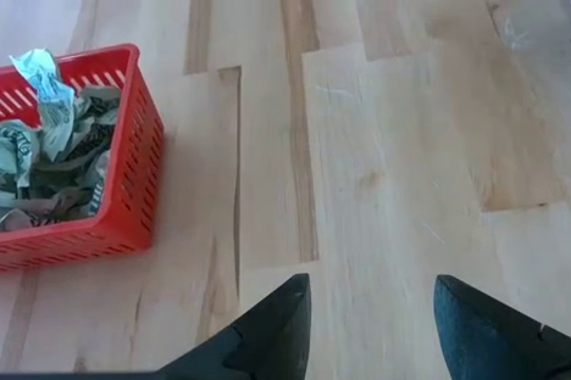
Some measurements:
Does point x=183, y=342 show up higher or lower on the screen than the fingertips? In the photo, point x=183, y=342 appears lower than the fingertips.
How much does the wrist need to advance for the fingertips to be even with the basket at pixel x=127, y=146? I'd say 0.101 m.
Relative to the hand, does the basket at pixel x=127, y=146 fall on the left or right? Left, as far as I can tell.
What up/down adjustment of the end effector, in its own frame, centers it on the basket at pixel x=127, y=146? Offset is 0.024 m up.
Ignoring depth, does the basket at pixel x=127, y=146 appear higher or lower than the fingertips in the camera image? The basket at pixel x=127, y=146 is higher in the camera image.
